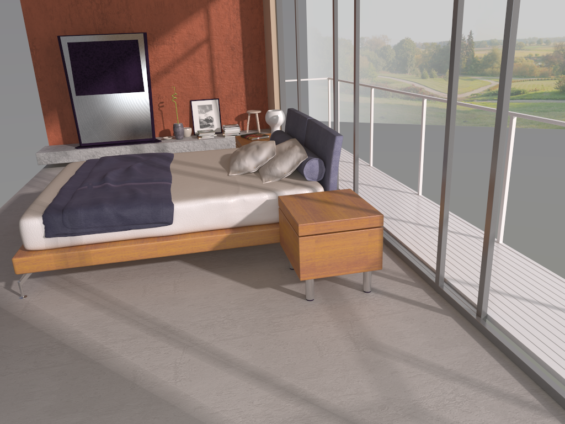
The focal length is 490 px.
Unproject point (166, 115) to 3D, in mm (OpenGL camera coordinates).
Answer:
(-1863, 1544, -7847)

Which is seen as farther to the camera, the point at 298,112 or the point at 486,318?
the point at 298,112

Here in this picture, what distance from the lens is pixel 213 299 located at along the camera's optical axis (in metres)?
3.33

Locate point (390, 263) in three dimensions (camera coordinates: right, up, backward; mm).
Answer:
(824, -394, -3736)

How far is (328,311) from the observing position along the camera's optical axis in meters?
3.11

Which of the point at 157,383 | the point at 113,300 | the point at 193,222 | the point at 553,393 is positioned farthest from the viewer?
the point at 193,222

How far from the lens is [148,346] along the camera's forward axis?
2.83 m

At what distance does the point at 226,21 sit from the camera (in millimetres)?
7593

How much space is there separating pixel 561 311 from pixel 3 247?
4.43 metres

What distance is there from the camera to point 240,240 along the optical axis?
12.1 ft

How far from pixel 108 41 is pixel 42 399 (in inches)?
228

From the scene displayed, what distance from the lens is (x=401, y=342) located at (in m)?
2.77

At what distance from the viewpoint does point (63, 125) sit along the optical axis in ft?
24.8

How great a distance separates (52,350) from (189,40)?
5.86 metres

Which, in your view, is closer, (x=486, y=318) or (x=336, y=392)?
(x=336, y=392)

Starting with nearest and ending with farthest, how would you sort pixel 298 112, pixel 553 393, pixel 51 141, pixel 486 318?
pixel 553 393 < pixel 486 318 < pixel 298 112 < pixel 51 141

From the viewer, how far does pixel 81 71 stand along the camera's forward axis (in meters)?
7.00

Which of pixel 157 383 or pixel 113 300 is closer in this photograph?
pixel 157 383

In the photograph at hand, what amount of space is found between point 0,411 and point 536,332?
279cm

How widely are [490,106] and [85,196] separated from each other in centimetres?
2140

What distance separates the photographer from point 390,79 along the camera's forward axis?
76.4 feet

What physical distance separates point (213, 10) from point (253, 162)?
4264mm

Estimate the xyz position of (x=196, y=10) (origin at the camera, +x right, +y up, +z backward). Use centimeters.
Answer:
(-131, 307, -746)
